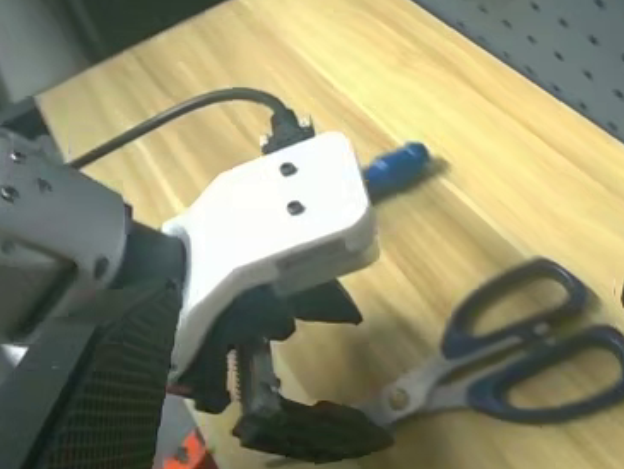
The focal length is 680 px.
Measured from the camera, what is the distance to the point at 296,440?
0.26m

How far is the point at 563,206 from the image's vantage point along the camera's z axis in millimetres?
367

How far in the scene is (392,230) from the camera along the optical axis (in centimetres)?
38.3

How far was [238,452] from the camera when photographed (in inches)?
12.71

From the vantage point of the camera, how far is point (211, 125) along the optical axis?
1.557ft

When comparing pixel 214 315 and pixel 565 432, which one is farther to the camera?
pixel 565 432

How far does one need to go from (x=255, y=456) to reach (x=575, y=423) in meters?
0.15

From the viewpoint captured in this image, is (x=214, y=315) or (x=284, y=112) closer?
(x=214, y=315)

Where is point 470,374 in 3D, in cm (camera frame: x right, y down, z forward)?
(7.6, 6.6, 32.0)

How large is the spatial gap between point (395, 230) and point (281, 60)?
189mm

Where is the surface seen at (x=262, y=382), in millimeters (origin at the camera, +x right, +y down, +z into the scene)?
(-18, 55, 251)

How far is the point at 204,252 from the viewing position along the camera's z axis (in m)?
0.23

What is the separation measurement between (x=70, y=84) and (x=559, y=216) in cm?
39.0

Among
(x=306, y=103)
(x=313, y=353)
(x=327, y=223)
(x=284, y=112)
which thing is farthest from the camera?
(x=306, y=103)

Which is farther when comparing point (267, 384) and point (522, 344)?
point (522, 344)

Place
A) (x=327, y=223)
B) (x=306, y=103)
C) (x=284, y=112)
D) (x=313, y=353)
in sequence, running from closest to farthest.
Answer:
1. (x=327, y=223)
2. (x=284, y=112)
3. (x=313, y=353)
4. (x=306, y=103)

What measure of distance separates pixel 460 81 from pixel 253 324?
0.27 metres

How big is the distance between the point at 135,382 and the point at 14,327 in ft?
0.48

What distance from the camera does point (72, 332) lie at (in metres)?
0.08

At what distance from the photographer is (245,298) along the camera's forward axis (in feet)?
0.76

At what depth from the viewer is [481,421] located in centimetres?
30.7

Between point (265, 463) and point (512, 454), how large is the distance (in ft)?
0.37

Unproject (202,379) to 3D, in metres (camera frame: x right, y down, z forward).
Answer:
(-0.039, 0.052, 0.244)
